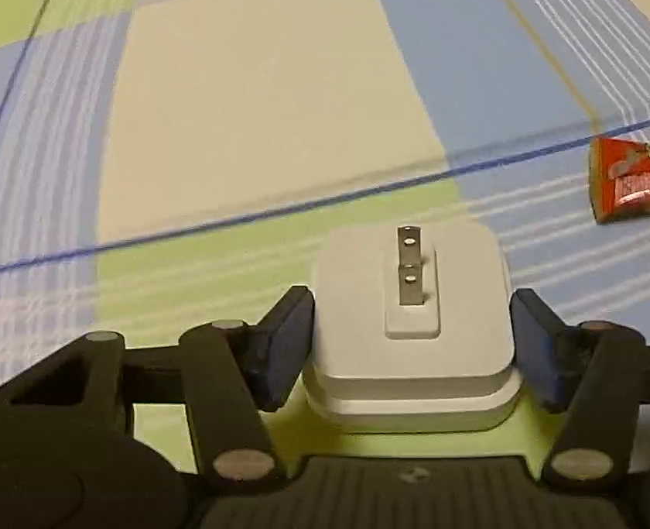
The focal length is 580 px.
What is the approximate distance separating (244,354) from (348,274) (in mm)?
43

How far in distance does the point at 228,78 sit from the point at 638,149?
0.189 m

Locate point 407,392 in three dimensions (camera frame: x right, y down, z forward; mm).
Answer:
(19, 31, 135)

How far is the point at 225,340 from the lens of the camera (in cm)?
10.6

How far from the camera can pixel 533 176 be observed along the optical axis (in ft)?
0.711

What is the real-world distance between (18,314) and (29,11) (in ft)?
0.768

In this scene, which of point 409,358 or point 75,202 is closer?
point 409,358

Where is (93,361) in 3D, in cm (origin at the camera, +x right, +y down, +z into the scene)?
(-3.9, 1.7, 9.1)

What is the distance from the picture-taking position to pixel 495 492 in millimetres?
60

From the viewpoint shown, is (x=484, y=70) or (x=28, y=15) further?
(x=28, y=15)

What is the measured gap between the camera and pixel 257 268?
0.210 metres

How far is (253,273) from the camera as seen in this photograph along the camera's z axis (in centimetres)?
20.9

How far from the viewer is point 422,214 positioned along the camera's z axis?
0.214 metres

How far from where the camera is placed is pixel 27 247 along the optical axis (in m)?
0.225

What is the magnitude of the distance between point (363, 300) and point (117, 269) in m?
0.117

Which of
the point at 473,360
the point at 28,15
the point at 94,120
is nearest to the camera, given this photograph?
the point at 473,360

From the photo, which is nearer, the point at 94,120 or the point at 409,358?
the point at 409,358

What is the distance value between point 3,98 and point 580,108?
0.302m

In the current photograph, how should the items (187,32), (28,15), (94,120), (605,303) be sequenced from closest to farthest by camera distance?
(605,303) → (94,120) → (187,32) → (28,15)

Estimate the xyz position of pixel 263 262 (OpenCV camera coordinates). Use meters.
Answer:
(-0.022, -0.001, 0.211)

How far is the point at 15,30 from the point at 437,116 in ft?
0.917

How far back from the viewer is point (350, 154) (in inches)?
9.18

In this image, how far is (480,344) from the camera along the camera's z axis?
13.1cm
